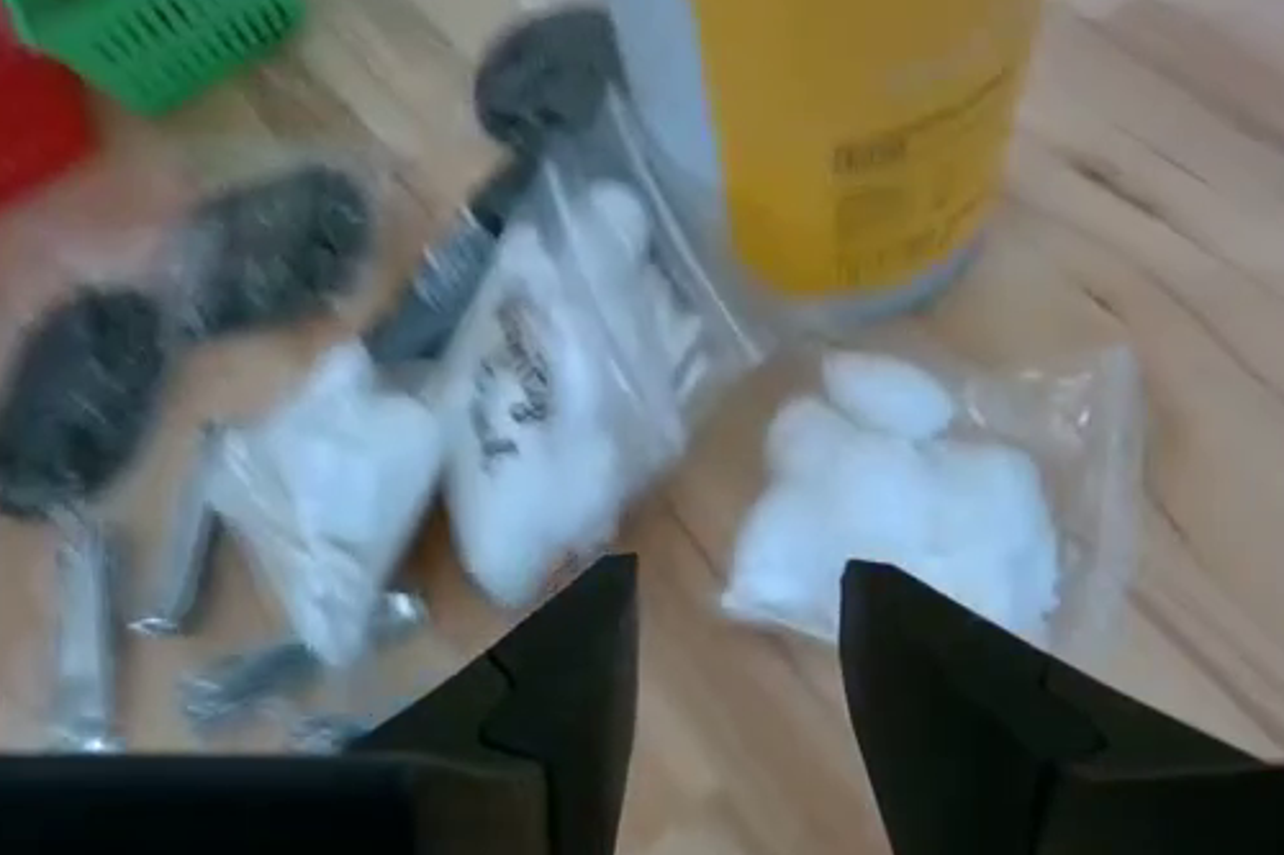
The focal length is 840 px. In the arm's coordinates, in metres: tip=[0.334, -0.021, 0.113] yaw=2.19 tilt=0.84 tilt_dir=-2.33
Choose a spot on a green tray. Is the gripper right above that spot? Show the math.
Green tray: pixel (150, 37)
Where the gripper would land: (805, 721)
Error right in the picture ≈ -0.252 m
Error up in the picture ≈ 0.279 m
Picture right, in the arm's axes = (cos(yaw), sin(yaw)) = (cos(2.19), sin(2.19)) = (-0.580, 0.814)
Picture up, in the arm's axes = (-sin(yaw), cos(yaw)) = (-0.814, -0.580)
Move = error right × picture right + error up × picture up = -0.252 × (-0.580, 0.814) + 0.279 × (-0.814, -0.580) = (-0.081, -0.367) m
Goal = tip + move = (0.334, -0.021) + (-0.081, -0.367) = (0.253, -0.388) m
Length of the move = √((-0.081)² + (-0.367)²) = 0.376 m
Lined up (within 0.02 m)? 0.376 ≥ 0.02, so no
